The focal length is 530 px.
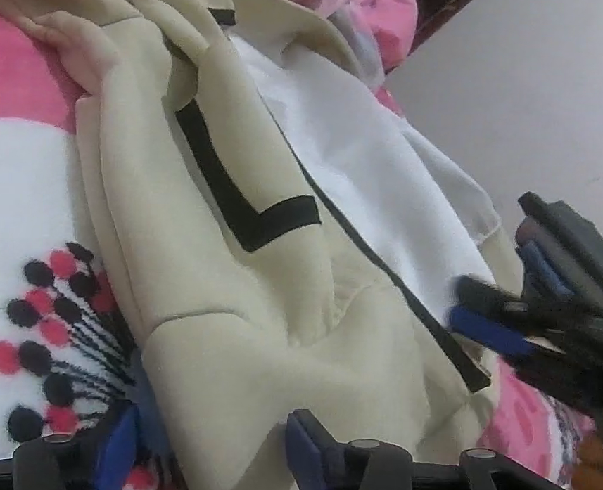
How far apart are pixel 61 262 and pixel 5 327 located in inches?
1.39

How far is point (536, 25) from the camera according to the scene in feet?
5.804

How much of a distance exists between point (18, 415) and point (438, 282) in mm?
298

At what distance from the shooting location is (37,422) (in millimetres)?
114

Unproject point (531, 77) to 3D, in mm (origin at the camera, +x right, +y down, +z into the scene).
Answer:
(858, -619, 1737)

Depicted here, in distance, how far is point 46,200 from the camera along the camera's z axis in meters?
0.168

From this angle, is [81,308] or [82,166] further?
[82,166]

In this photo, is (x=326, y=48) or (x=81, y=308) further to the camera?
(x=326, y=48)

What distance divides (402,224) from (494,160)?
1.519 m

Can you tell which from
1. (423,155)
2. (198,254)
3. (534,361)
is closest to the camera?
(198,254)

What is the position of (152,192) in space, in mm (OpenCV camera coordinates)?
(-51, -19, 176)

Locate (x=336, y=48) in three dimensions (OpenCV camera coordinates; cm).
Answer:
(4.5, -22.2, 56.6)

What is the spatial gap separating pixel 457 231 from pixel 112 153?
0.279m

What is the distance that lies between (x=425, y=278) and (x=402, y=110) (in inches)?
73.60

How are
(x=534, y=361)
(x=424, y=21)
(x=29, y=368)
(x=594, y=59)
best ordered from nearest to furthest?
1. (x=29, y=368)
2. (x=534, y=361)
3. (x=594, y=59)
4. (x=424, y=21)

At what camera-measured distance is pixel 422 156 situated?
493 millimetres

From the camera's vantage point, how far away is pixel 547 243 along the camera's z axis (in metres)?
0.662

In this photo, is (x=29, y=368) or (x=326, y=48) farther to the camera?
(x=326, y=48)

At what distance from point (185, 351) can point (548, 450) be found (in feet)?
1.527

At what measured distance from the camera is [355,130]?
0.460 meters

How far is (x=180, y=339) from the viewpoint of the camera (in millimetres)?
138

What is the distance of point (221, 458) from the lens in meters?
0.127

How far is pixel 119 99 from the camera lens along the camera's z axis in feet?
0.665
